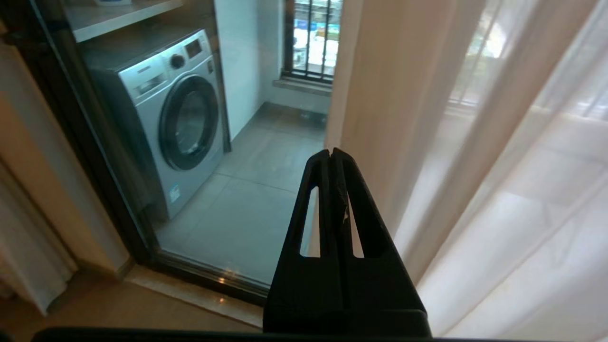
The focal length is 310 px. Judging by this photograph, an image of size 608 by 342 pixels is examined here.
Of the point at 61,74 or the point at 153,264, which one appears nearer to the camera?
the point at 61,74

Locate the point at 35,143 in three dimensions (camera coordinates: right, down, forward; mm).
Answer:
(-764, -85, 856)

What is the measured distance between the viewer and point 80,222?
1.091 meters

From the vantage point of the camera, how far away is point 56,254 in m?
1.224

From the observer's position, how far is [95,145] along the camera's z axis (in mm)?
935

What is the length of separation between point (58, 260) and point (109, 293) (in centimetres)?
24.2

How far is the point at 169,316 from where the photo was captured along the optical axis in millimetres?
1285

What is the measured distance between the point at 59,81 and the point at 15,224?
577 millimetres

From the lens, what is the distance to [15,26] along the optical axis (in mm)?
709

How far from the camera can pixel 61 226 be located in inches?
45.60

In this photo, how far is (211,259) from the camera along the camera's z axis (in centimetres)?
132.2

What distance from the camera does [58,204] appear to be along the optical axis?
3.436 feet

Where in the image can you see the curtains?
[475, 166]

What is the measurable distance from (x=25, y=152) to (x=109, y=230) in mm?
440

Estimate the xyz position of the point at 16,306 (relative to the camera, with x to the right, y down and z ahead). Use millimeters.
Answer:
(-1154, 528, 1215)

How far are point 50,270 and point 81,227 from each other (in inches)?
11.04

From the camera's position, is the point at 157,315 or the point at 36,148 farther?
the point at 157,315

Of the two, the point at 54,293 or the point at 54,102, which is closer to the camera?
the point at 54,102
